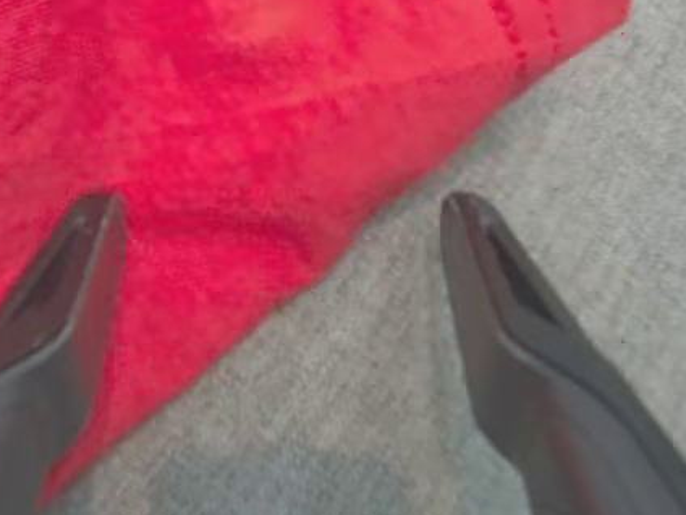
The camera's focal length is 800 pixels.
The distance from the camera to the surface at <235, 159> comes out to 101 mm.
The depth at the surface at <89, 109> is 98 mm.
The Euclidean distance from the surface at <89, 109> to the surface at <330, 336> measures 44 mm.
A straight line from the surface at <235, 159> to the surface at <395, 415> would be 40 mm long.
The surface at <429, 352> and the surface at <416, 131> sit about 30 mm from each other.
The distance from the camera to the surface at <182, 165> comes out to 100 mm.
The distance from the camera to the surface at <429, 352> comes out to 112 mm.
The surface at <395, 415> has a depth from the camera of 109 mm.
